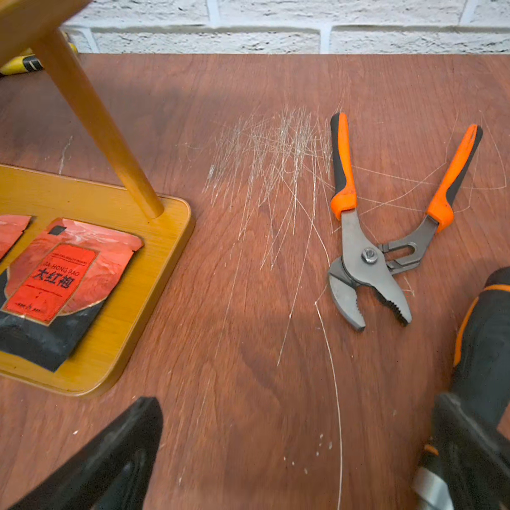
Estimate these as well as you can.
**What's the sideways correction so the jaws line up with the black screwdriver handle @ (500, 336), in millimetres? Format: JSON Use signs: + is right.**
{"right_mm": 104}

**Along the approach axis only, how far from the fingertips to the black screwdriver handle @ (500, 336), in millimetres? Format: JSON**
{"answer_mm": 53}

